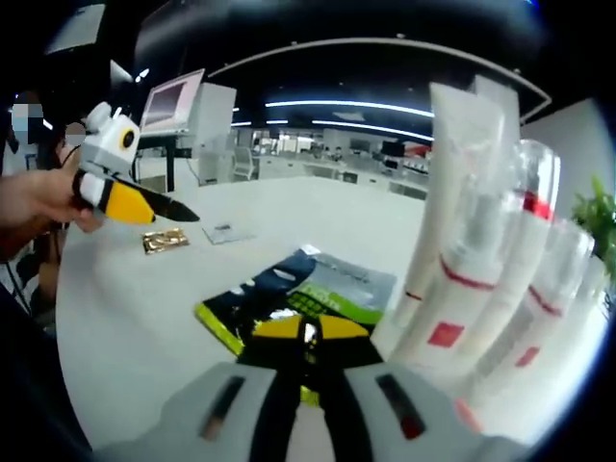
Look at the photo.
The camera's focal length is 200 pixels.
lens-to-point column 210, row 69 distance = 290.9 centimeters
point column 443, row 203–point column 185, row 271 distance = 22.9 centimeters
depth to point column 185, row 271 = 17.8 centimeters
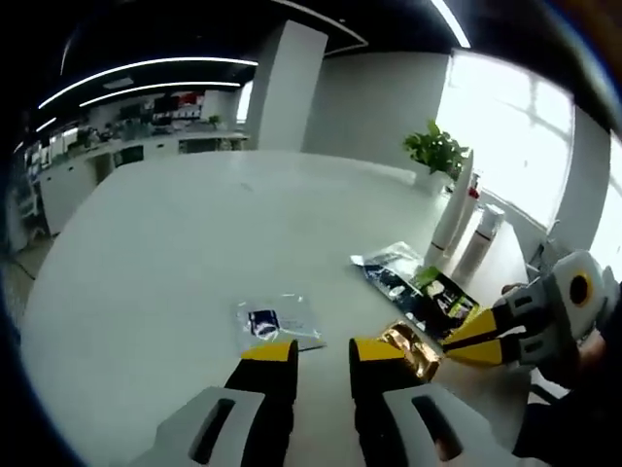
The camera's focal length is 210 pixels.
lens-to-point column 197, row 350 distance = 11.6 centimeters
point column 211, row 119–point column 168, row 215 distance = 463.7 centimeters
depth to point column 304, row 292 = 19.5 centimeters
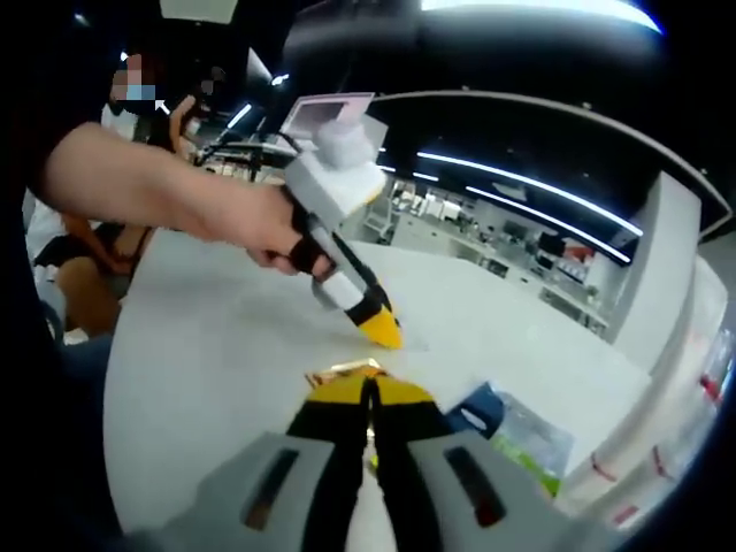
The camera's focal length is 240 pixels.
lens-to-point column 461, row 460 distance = 5.2 centimeters
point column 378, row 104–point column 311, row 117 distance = 407.2 centimeters
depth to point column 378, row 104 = 372.0 centimeters
